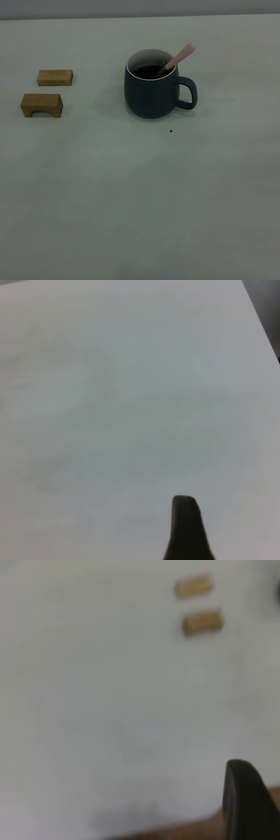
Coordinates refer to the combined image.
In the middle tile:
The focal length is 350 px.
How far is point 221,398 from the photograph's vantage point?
0.546 metres

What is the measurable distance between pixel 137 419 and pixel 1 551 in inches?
10.06

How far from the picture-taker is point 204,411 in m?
0.536

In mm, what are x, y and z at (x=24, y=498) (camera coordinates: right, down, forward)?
(-157, 107, 477)

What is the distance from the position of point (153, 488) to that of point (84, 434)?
0.130 m

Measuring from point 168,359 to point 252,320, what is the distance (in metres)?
0.164

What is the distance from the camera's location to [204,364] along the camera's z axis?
58.0 cm

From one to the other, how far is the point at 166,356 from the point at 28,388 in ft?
0.758

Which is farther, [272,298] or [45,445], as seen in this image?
[272,298]

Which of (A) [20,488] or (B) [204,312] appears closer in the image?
(A) [20,488]

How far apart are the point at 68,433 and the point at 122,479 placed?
0.112 m

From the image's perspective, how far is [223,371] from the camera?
571 mm

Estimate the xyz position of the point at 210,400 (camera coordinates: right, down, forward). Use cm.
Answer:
(10.7, -3.0, 54.5)

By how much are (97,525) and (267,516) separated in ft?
0.701

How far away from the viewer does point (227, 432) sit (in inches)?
20.33

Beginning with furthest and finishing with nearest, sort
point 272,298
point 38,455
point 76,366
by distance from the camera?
point 272,298 → point 76,366 → point 38,455

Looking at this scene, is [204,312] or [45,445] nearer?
[45,445]

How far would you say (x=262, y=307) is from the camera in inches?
37.35

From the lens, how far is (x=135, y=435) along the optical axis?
1.705ft

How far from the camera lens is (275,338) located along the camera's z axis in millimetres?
1053

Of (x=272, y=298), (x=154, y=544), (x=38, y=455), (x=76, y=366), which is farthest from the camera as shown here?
(x=272, y=298)

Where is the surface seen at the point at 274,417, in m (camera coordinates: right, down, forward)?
(0.193, -0.004, 0.526)

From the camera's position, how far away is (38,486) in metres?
0.485
